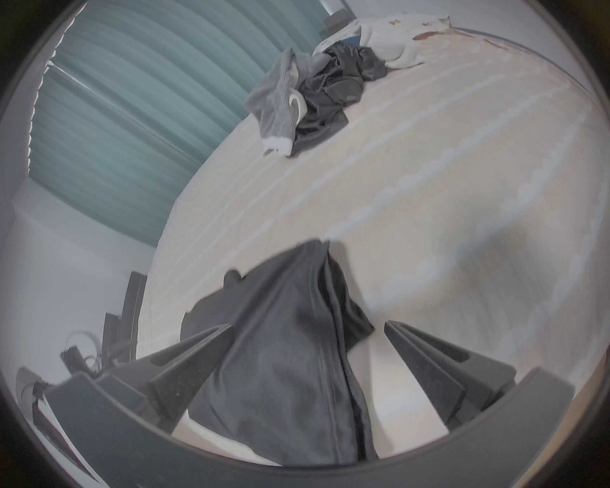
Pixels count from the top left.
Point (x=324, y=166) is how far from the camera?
around 21.1 centimeters
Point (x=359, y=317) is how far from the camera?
around 11.1 centimeters
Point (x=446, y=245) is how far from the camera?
around 9.8 centimeters
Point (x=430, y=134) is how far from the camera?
around 13.4 centimeters
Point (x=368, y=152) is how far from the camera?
around 17.6 centimeters
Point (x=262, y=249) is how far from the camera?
around 21.6 centimeters
